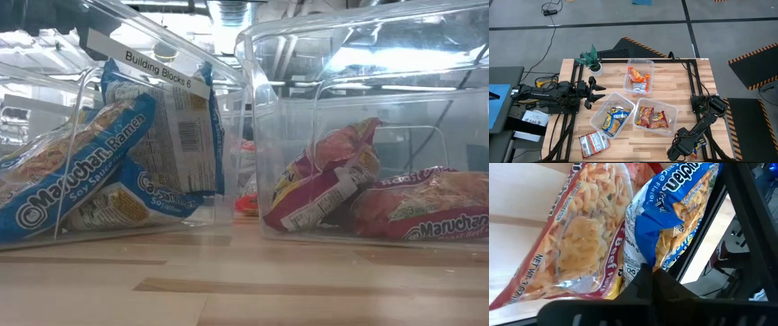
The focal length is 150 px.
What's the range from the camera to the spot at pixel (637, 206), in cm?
Roughly 10.1 centimetres from the viewpoint.
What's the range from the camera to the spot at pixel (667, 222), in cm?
Roughly 9.5 centimetres from the viewpoint.
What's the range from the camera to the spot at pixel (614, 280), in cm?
Roughly 13.7 centimetres from the viewpoint.
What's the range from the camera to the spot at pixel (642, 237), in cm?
Roughly 9.7 centimetres from the viewpoint.
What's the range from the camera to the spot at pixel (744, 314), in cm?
Roughly 3.4 centimetres from the viewpoint.
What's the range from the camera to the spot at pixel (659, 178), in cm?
Roughly 10.0 centimetres from the viewpoint.
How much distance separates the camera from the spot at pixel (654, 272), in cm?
Its depth is about 9.0 centimetres.
